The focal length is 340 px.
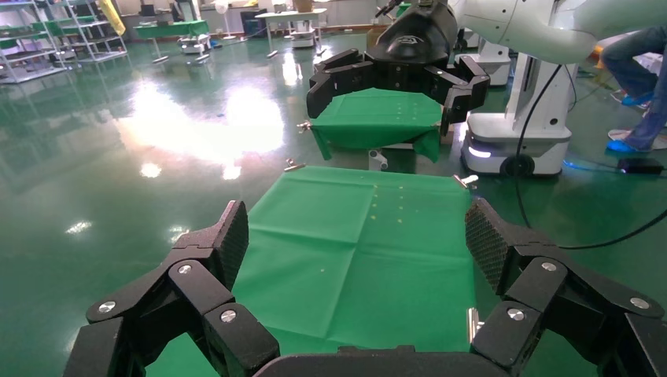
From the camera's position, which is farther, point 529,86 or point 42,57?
point 42,57

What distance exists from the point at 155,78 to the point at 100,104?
1.118 metres

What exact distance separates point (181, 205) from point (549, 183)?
7.478 feet

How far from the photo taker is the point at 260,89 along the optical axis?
4280mm

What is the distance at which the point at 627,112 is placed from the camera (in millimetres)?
3015

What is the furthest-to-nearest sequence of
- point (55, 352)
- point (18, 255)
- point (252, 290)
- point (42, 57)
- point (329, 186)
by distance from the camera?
point (42, 57), point (18, 255), point (55, 352), point (329, 186), point (252, 290)

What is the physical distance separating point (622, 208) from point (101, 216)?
299.7 cm

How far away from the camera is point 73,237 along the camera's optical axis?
1951 millimetres

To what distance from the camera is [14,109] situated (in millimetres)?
3764

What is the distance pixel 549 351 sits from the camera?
41.96 inches

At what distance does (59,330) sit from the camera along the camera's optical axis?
143.9 centimetres

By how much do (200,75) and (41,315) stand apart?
4070mm

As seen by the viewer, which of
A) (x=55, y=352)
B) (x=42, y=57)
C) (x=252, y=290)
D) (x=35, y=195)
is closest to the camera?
(x=252, y=290)

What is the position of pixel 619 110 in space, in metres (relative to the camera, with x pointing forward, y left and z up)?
(3.065, -2.577, 0.747)

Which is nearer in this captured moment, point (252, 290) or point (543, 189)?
point (252, 290)

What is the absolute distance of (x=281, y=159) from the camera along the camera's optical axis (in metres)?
2.749

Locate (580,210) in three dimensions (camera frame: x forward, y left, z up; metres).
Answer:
(1.782, -1.290, -0.096)

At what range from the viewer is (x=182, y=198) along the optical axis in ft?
7.489

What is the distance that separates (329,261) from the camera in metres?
0.796

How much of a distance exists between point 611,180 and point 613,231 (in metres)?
0.570

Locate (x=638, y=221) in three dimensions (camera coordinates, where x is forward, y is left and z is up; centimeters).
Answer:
(170.0, -152.3, -14.7)

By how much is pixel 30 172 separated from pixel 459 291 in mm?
3221

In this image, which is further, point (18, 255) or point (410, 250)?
point (18, 255)
